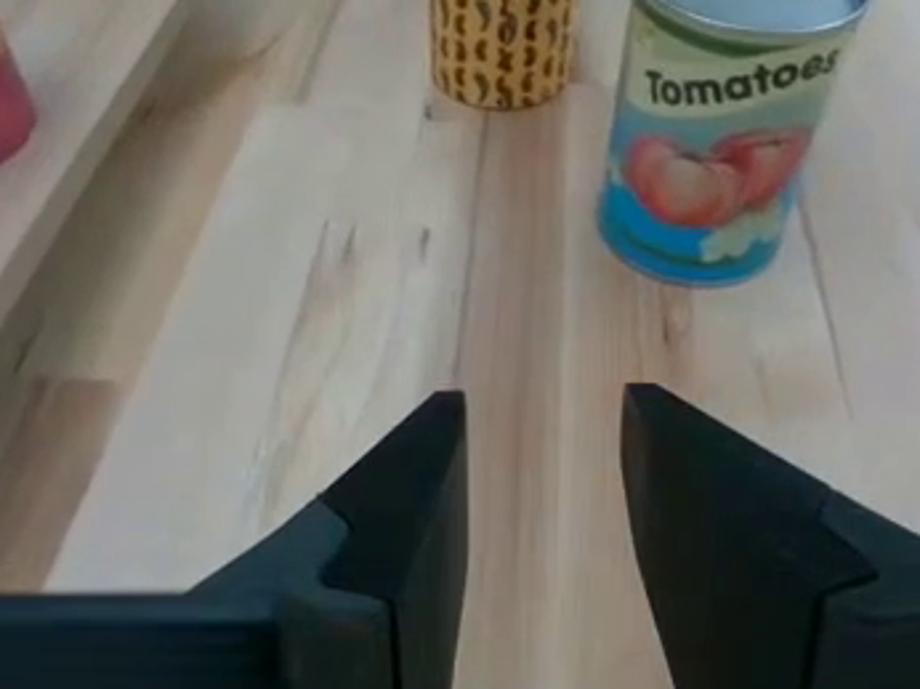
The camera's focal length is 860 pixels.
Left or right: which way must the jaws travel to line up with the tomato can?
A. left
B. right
B

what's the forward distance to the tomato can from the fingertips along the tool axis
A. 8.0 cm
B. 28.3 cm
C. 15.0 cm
C

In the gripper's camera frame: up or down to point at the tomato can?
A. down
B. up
B

